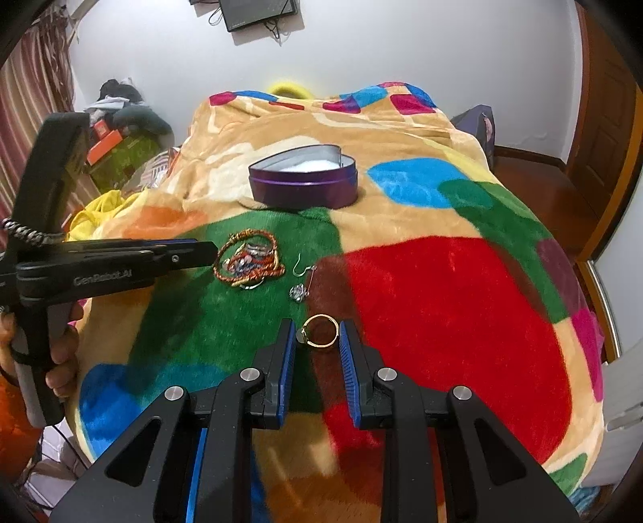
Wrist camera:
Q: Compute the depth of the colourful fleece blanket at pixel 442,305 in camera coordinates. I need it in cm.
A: 12 centimetres
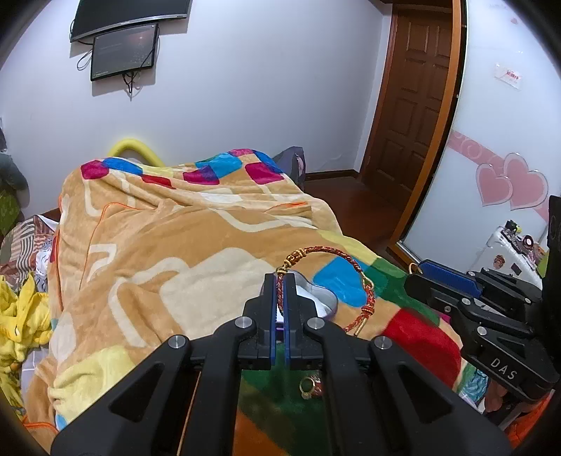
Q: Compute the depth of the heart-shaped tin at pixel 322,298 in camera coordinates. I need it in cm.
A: 26 centimetres
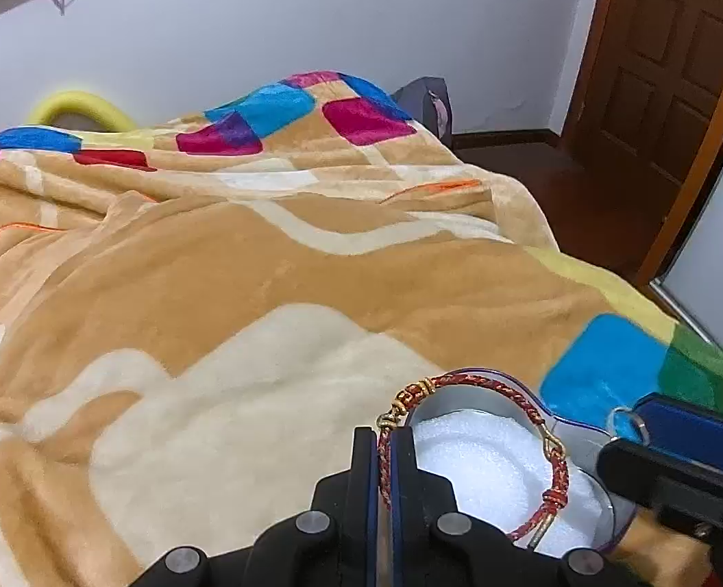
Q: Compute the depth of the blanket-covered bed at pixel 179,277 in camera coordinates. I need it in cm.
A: 23 centimetres
